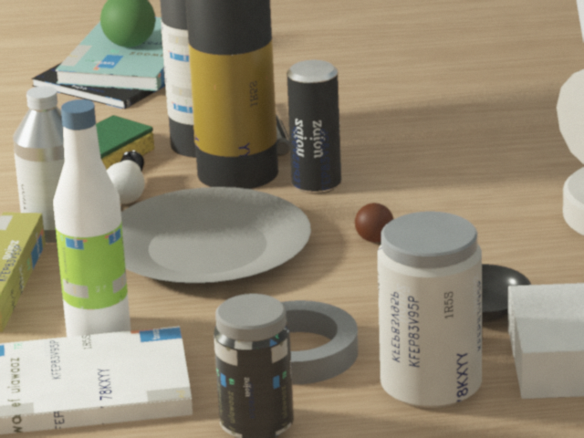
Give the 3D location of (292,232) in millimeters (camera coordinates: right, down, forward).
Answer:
(0, 13, 2136)

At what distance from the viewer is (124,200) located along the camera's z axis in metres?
2.222

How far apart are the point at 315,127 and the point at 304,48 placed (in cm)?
41.6

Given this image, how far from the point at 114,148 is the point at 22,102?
234 millimetres

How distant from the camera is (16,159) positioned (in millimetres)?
2144

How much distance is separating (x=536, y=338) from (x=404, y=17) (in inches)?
35.31

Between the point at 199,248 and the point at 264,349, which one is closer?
the point at 264,349

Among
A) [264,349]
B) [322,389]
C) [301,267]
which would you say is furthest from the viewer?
[301,267]

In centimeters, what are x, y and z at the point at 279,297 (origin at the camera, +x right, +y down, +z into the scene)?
(-1.2, 7.5, 204.6)

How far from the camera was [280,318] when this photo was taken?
1779 mm

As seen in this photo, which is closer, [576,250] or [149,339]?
[149,339]

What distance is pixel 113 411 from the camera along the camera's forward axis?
6.070ft

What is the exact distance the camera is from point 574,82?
2082mm

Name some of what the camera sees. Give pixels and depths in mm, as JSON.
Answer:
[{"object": "bulb", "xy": [128, 176], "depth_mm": 2215}, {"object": "ball", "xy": [372, 221], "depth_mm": 2114}]

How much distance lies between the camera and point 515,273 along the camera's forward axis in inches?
79.61

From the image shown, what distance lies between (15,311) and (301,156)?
0.364 metres

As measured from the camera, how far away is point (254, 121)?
2228mm

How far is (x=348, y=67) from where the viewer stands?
2.546 metres
